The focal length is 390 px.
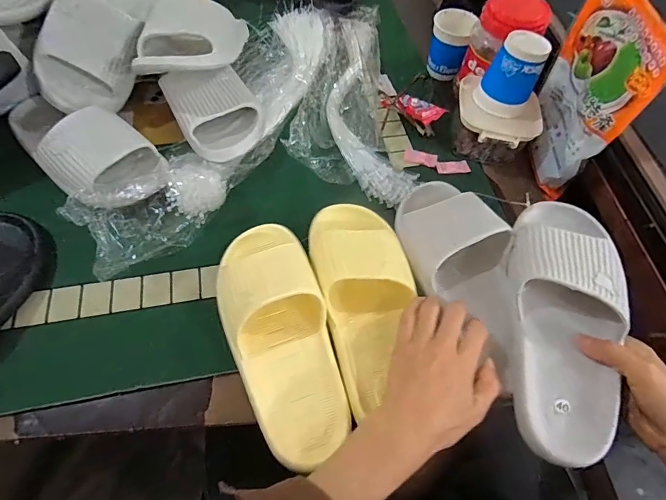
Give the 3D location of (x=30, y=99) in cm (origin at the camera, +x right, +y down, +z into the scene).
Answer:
(-41.0, -20.4, 53.3)

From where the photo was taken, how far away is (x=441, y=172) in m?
0.544

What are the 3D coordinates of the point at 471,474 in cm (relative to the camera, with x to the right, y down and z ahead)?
(16.6, 26.8, 47.0)

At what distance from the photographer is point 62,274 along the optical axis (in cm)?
43.7

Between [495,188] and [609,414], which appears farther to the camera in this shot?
[495,188]

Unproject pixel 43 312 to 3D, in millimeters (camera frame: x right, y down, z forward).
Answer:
(-303, 65, 412)

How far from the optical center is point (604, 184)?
0.498 metres

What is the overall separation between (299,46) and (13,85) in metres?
0.401

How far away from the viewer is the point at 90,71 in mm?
520

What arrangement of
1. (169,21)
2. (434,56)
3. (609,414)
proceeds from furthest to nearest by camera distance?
(434,56) > (169,21) > (609,414)

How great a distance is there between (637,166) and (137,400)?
59.2cm

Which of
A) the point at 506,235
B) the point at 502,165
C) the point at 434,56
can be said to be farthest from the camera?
the point at 434,56

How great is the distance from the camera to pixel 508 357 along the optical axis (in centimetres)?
39.6

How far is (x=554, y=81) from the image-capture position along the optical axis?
53.5 cm

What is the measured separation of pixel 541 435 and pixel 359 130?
1.355ft

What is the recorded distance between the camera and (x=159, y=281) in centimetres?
43.9

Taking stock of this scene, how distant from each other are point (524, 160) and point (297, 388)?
439 millimetres

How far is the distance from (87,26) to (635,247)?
0.740 m

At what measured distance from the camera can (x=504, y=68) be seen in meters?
0.481

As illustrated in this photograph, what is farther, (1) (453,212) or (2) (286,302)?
(1) (453,212)

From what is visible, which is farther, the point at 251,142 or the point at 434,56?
the point at 434,56

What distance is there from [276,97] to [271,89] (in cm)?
2.3

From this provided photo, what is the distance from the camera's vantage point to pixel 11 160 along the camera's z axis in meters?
0.511
